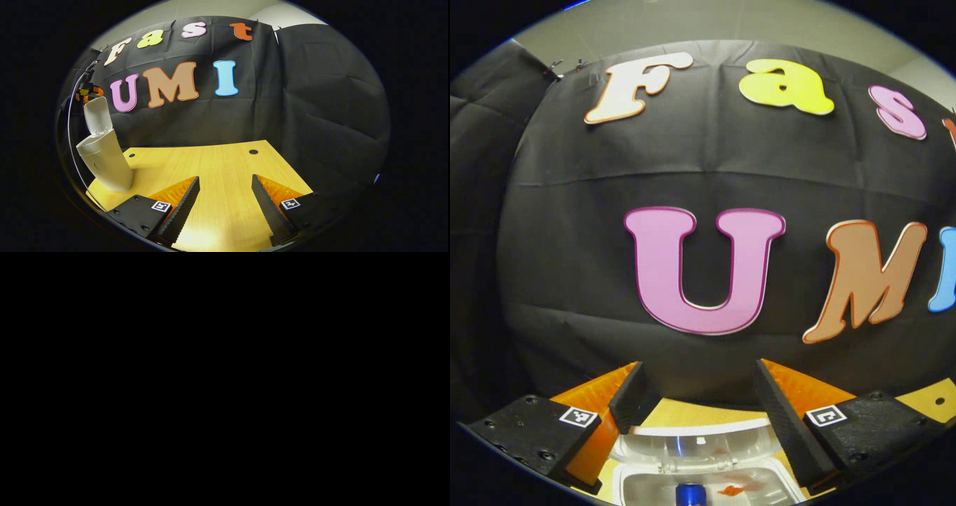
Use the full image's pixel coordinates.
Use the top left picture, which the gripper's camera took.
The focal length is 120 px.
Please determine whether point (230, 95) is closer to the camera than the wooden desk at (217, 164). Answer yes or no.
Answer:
no
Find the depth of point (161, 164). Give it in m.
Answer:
about 0.563 meters
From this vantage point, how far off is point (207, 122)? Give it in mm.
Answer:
about 746 millimeters
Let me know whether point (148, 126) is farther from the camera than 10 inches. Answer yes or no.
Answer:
yes
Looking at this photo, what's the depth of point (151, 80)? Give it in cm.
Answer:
about 58.1 centimeters
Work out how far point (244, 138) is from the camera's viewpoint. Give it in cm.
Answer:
about 82.2 centimeters
